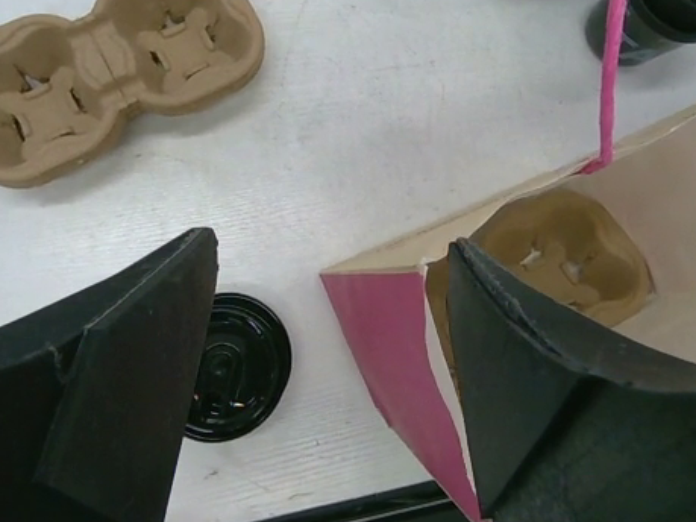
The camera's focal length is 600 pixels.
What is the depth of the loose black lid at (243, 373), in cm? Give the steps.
True size ≈ 8.9 cm
Edges: (228, 438), (260, 302)
Apparent size = √((260 - 228)² + (438 - 302)²) = 140 px
Distance = focal length × true size / apparent size = 600 × 8.9 / 140 = 38.1 cm
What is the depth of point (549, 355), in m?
0.075
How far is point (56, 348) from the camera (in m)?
0.075
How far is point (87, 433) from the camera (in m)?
0.079
